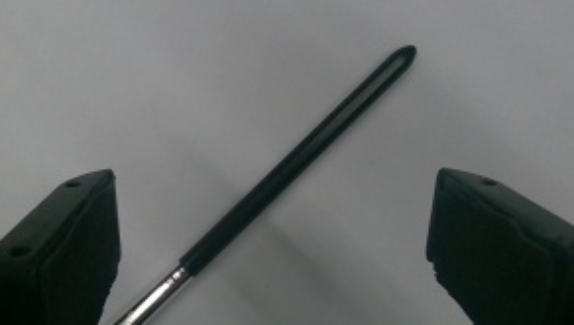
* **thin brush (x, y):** (291, 166)
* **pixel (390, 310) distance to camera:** 14.3 cm
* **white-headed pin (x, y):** white-headed pin not found
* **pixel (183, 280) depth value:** 13.5 cm
